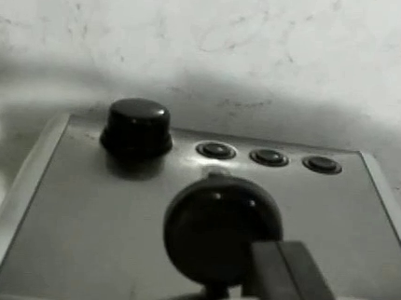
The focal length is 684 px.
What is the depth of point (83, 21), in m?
0.307
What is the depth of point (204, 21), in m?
0.304
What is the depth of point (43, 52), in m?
0.315
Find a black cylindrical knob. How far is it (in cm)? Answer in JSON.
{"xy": [137, 128], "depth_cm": 26.7}
